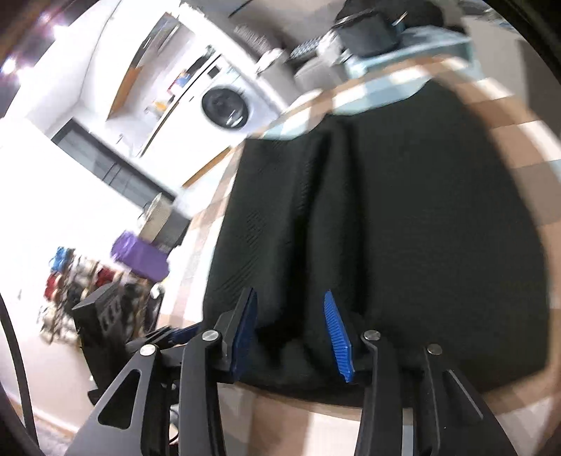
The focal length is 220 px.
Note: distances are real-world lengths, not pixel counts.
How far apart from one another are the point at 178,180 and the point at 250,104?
1.742 meters

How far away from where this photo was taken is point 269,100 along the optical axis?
1698 mm

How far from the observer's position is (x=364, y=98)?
294 millimetres

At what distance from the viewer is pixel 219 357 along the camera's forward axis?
0.215 ft

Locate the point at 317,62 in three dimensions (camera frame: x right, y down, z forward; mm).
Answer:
(214, -1284, 1160)

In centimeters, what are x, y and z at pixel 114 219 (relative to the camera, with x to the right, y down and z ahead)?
(-166.2, -18.6, 154.7)

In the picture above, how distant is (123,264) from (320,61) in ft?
6.789

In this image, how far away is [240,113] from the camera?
5.938ft

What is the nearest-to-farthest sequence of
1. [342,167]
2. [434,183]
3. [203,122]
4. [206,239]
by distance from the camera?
[434,183], [342,167], [206,239], [203,122]

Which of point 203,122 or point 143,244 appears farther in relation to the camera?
point 203,122

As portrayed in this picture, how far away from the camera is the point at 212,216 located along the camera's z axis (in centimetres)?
41.8

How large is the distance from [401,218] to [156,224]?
5.410 ft

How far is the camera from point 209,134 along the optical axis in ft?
6.892

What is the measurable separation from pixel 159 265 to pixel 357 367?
5.772ft

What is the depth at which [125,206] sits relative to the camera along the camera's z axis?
5.401ft

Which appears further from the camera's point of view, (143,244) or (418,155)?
(143,244)

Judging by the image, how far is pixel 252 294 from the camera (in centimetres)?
10.8

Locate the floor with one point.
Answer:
(200, 192)
